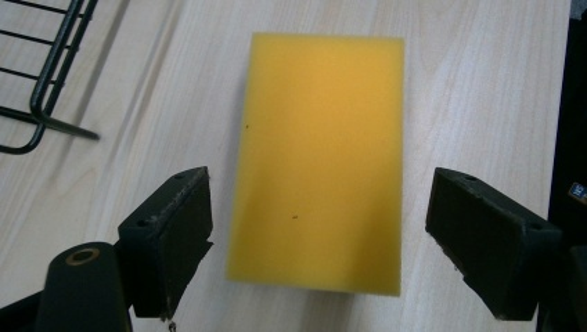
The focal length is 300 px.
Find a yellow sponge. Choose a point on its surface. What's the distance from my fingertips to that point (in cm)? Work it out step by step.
Where the fingertips would meet: pixel (319, 186), depth ≈ 11.4 cm
Yellow sponge: pixel (316, 230), depth ≈ 12.0 cm
Forward = object depth − fingertip depth = 12.0 − 11.4 = 0.6 cm
Right of the fingertips ≈ -0.1 cm
Down from the fingertips ≈ 1.8 cm
Straight-line distance = √(forward² + right² + down²) = √(0.6² + (-0.1)² + 1.8²) = 1.9 cm
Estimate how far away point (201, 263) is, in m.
0.154
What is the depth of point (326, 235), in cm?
12.0
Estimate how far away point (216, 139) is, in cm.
16.5
